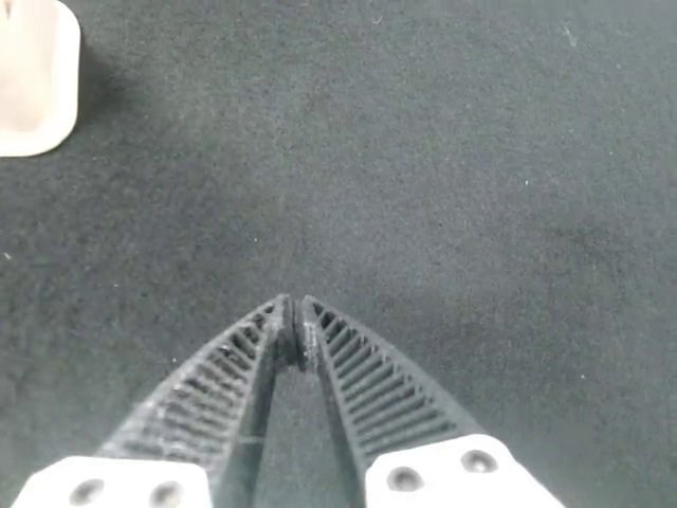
Prompt: Say how far the spot at pixel [165, 164] is from the spot at pixel [243, 373].
A) 3.0 in
B) 2.0 in
C) 4.6 in
D) 7.0 in
Response: C

Prompt: How far into the scene is the spot at pixel [644, 255], counting from the camera?
A) 4.2 in
B) 8.4 in
Response: B

Prompt: Camera distance of the spot at pixel [165, 164]?
A) 7.6 in
B) 4.7 in
Response: A

Prompt: Estimate the distance from the camera to the spot at pixel [243, 373].
A) 6.1 in
B) 1.9 in
C) 4.1 in
D) 2.8 in
Response: C

Prompt: how far away is the spot at pixel [386, 120] from the camera in this shot
A) 3.9 in
B) 8.4 in
Response: B

Prompt: From this vantage point, how far off is the spot at pixel [281, 271]?
A) 7.3 in
B) 4.3 in
Response: A

Prompt: Which is the more faraway one, the spot at pixel [603, 276] or the spot at pixel [38, 376]?
A) the spot at pixel [38, 376]
B) the spot at pixel [603, 276]
Response: B

